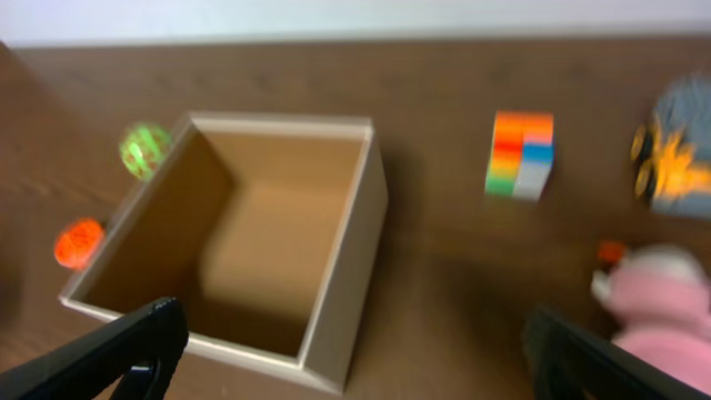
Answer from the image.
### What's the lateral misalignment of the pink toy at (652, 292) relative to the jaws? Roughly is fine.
20 cm right.

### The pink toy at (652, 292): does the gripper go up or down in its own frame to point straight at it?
Down.

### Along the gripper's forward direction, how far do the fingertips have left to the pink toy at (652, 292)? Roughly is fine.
12 cm.

